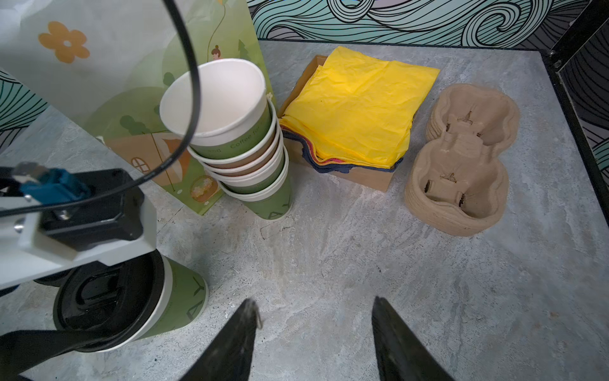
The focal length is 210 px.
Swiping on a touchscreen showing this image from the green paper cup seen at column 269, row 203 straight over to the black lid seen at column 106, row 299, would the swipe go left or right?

left

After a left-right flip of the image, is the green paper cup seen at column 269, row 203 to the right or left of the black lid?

left

